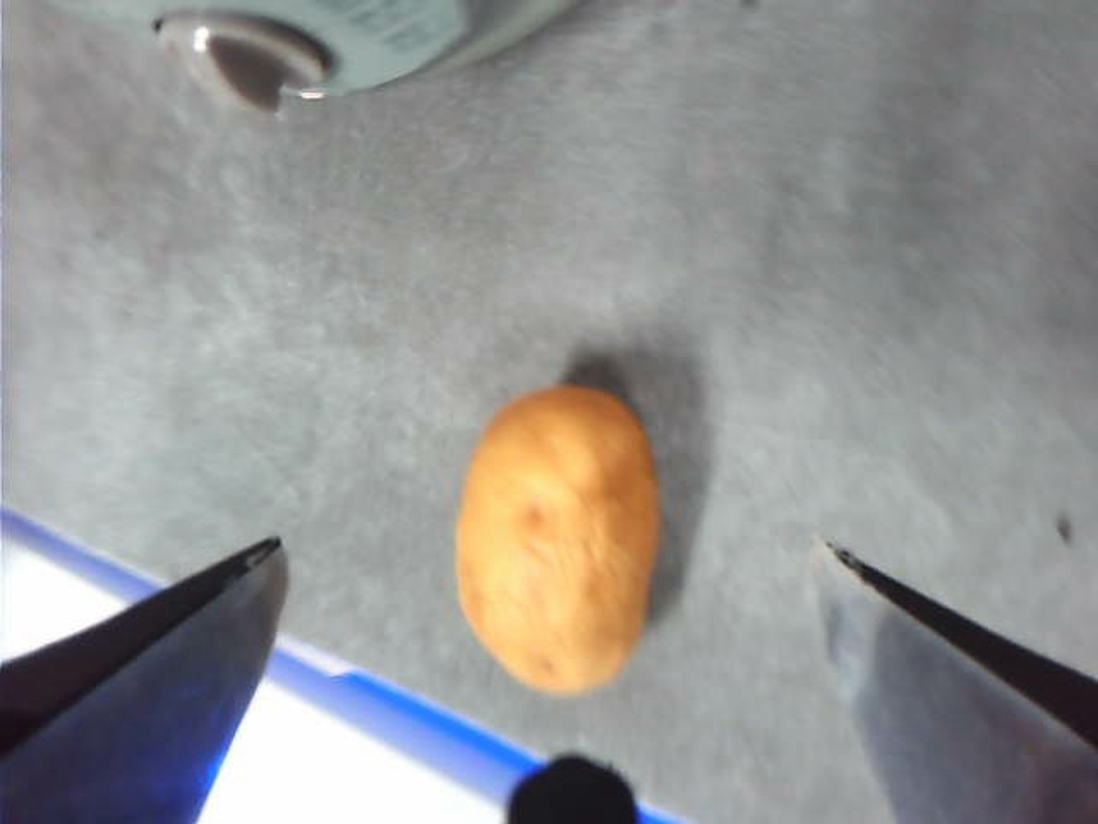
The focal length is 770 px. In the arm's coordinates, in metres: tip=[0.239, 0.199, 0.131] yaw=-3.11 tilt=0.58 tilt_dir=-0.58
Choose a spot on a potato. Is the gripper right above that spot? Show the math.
Potato: at (558, 522)
Going straight down, the gripper lands at: (744, 478)
Gap right in the image: about -0.039 m
Gap up in the image: about -0.010 m
Image right, in the arm's axes = (cos(yaw), sin(yaw)) = (cos(-3.11), sin(-3.11)) = (-1.000, -0.032)
Image up, in the arm's axes = (-sin(yaw), cos(yaw)) = (0.032, -1.000)
Move = gap right * image right + gap up * image up = -0.039 * (-1.000, -0.032) + (-0.010) * (0.032, -1.000) = (0.039, 0.011) m
New position = tip + move = (0.239, 0.199) + (0.039, 0.011) = (0.278, 0.210) m
Length of the move = sqrt(0.039^2 + 0.011^2) = 0.041 m
Lined up (within 0.02 m)? 0.041 >= 0.02, so no
